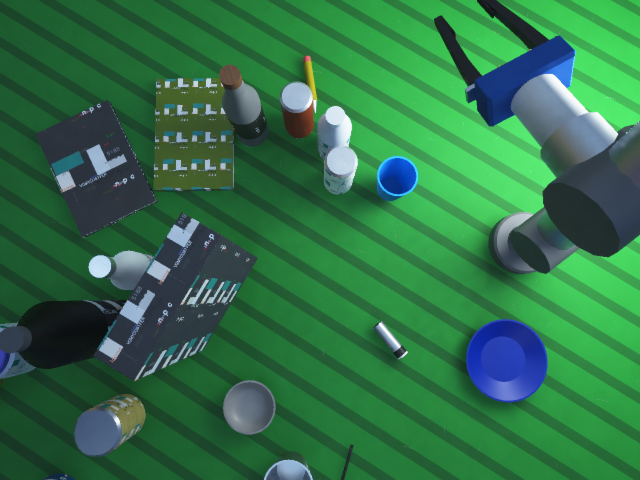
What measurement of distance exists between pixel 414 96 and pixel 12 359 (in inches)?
32.37

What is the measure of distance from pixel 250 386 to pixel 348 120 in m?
0.483

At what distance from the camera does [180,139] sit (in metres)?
0.890

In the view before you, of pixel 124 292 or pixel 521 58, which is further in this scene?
pixel 124 292

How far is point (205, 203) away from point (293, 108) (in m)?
0.251

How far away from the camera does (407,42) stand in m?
0.927

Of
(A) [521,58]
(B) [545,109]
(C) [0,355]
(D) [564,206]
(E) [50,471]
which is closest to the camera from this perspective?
(D) [564,206]

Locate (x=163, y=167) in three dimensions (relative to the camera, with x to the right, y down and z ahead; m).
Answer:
(-0.286, -0.133, 0.884)

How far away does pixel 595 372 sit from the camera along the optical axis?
2.803 ft

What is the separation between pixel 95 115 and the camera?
0.898m

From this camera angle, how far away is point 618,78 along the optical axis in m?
0.918

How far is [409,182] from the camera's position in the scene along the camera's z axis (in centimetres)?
83.9

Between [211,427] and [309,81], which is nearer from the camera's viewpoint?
[211,427]

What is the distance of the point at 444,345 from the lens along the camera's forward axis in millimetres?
860

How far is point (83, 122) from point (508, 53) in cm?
81.1

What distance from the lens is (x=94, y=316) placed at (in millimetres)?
681

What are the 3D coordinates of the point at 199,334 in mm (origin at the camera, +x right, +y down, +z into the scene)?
(-186, 146, 747)

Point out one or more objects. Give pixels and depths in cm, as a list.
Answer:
- can [297,109]: 77.2 cm
- box [176,300]: 54.7 cm
